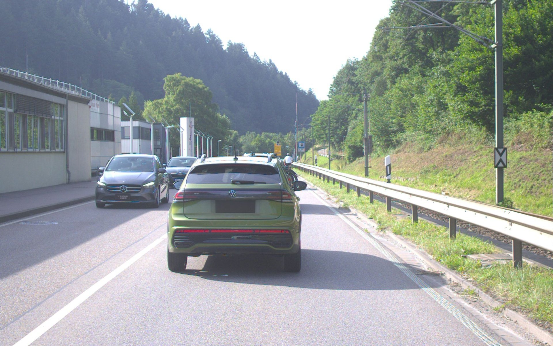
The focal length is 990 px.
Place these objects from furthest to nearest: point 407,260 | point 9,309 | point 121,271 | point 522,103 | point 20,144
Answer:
1. point 522,103
2. point 20,144
3. point 407,260
4. point 121,271
5. point 9,309

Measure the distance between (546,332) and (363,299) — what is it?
2.72 metres

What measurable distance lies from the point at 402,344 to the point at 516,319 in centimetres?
170

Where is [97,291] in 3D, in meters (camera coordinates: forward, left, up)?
(10.99, 1.97, -1.34)

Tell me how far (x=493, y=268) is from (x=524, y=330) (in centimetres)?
306

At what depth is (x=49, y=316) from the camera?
942 cm

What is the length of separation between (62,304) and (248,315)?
1.92 m

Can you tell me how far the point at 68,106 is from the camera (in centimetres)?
4454

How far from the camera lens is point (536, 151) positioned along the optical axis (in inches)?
2057

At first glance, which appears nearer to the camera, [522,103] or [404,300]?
[404,300]

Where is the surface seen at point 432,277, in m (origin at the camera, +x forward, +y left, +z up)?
(12.64, -2.02, -1.37)

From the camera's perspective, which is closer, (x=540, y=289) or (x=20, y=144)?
(x=540, y=289)

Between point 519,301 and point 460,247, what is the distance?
446 cm

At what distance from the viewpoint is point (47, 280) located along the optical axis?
11.9 meters

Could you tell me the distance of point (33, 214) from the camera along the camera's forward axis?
935 inches

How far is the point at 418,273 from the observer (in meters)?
13.0

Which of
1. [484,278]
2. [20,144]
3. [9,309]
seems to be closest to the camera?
[9,309]

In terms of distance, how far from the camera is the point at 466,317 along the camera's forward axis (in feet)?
31.0

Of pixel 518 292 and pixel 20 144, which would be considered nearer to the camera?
pixel 518 292

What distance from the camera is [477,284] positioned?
1135 centimetres

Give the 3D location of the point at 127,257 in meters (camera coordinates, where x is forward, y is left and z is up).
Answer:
(14.62, 2.18, -1.30)

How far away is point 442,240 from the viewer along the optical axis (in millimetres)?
15791

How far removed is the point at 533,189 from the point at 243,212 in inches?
1280
